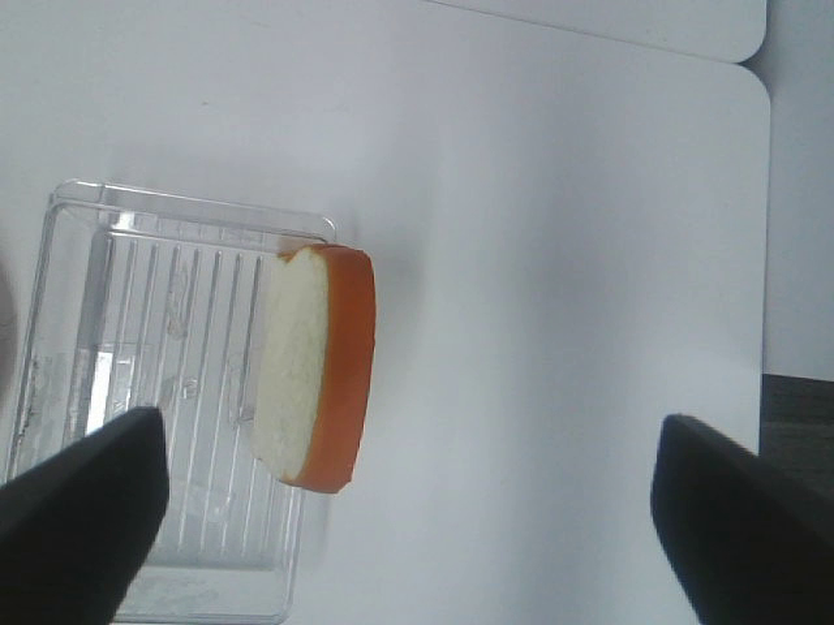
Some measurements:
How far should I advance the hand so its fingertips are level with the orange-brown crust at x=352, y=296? 124 millimetres.
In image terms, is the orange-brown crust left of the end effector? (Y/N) Y.
